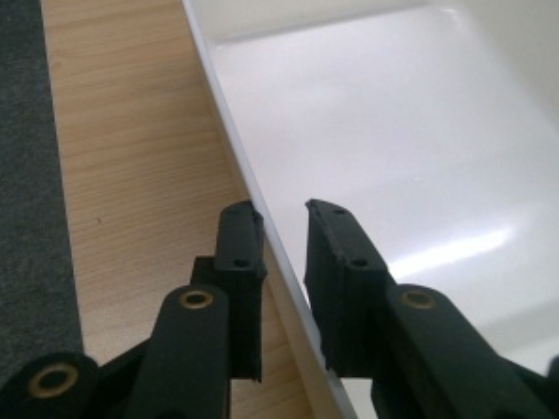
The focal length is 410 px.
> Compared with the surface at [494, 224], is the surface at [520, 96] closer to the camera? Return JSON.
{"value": false}
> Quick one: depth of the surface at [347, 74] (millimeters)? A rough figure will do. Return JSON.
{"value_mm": 248}
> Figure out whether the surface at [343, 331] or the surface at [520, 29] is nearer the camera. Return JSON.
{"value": "surface at [343, 331]"}
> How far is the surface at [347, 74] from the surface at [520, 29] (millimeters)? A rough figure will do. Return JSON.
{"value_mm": 98}
